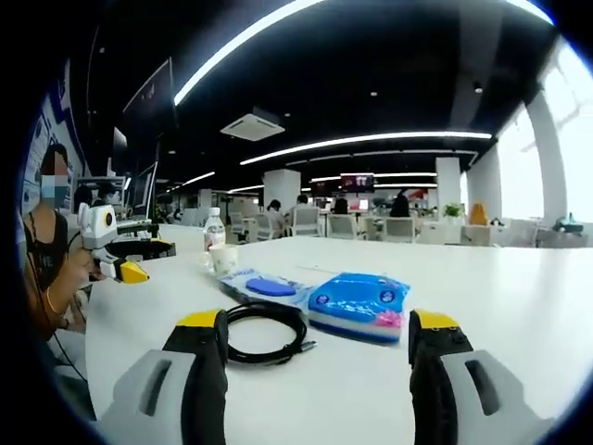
Could you estimate how far the spot at (268,64) is from the camera, in centimeters? Roughly is fine. Tell me briefly.

Roughly 190 cm from the viewpoint.

distance the spot at (268,218) and the spot at (309,361)
Report lengths in centimeters. Roughly is fine. Answer in a sentence.

It comes to 383 cm.

What's the depth of the spot at (253,328) in this frame, in centimeters? Roughly is fine. Tell me briefly.

Estimated at 24 cm.

Is it the spot at (236,133) or the spot at (309,361) that's closer to the camera? Tell me briefly.

The spot at (309,361).

30 cm — is the spot at (393,372) closer than that to the camera? (Y/N)

Y

Compute the depth of the spot at (312,348) in camera coordinates. Report lengths in centimeters. Roughly is fine. Answer in a sentence.

It's about 21 cm away.

